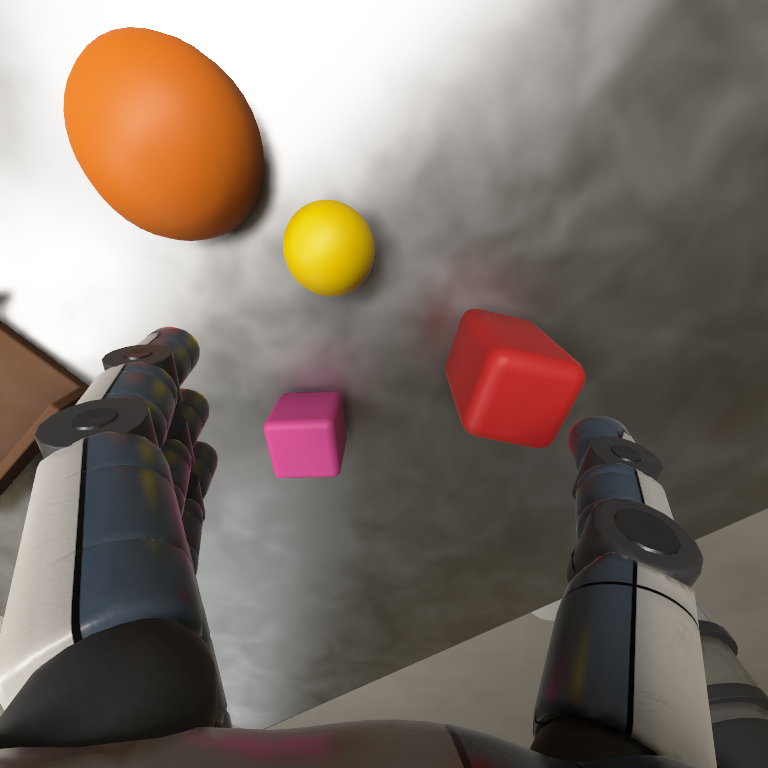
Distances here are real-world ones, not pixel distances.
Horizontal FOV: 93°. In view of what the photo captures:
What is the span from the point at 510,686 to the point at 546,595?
2349mm

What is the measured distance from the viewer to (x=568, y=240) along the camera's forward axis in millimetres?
236

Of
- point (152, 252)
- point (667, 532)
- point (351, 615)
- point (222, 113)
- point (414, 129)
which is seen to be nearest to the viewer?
point (667, 532)

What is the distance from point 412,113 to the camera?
0.207 m

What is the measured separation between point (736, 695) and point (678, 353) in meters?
0.546

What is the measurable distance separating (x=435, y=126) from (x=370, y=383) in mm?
171

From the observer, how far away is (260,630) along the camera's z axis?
43.8cm

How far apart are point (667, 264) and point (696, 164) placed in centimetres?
5.7

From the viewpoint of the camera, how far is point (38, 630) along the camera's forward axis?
0.037 metres

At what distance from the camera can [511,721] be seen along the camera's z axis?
2.292 metres

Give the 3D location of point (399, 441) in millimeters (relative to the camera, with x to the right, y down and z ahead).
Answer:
(13, 49, 310)

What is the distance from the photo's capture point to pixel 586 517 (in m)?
0.094

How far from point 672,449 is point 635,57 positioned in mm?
279

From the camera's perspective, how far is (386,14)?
0.619 feet

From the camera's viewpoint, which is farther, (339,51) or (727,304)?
(727,304)

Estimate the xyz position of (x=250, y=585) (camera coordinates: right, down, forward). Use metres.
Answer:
(-0.147, 0.222, 0.400)

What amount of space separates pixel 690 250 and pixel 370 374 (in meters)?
0.229

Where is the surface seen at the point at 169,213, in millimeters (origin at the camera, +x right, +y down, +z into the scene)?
(-117, -93, 198)

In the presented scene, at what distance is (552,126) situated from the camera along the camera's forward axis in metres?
0.209

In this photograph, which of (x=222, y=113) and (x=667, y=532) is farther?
(x=222, y=113)

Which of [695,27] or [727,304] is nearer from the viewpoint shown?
[695,27]

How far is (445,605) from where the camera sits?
410 mm

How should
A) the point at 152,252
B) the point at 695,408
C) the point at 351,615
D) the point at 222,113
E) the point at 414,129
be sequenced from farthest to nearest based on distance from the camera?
the point at 351,615, the point at 695,408, the point at 152,252, the point at 414,129, the point at 222,113
